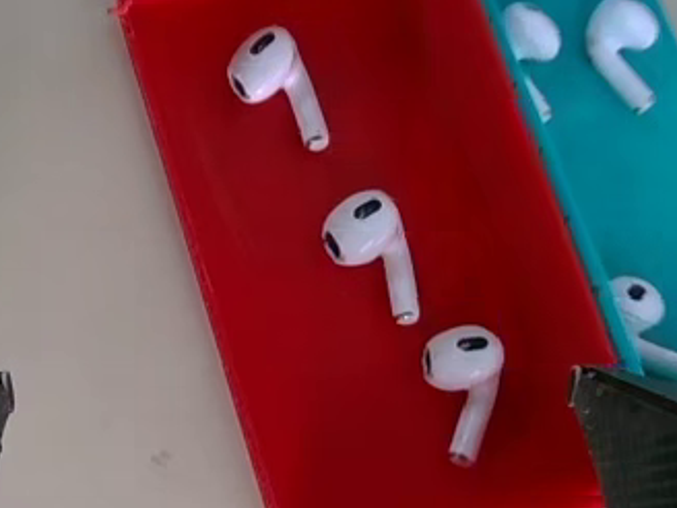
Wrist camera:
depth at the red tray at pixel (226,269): 233 millimetres
